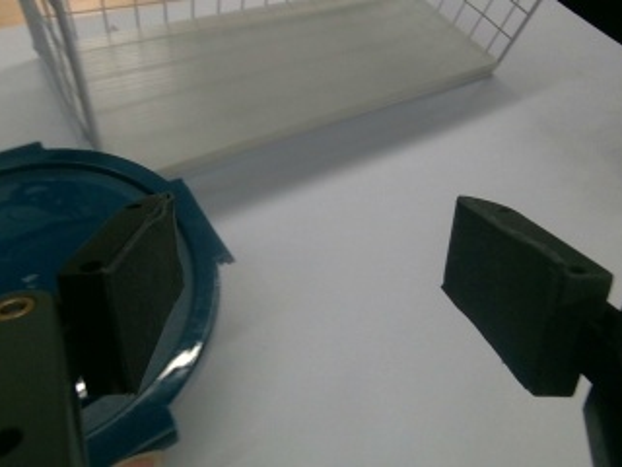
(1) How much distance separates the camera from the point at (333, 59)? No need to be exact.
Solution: 397 millimetres
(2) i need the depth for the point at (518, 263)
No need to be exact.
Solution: 86 millimetres
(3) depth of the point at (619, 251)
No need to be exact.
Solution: 347 millimetres
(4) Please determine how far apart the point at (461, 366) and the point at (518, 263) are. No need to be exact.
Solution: 195 millimetres
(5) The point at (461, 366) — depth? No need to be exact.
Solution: 259 millimetres
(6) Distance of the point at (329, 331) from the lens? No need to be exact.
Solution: 250 millimetres
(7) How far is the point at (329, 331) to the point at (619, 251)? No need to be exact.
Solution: 256 millimetres
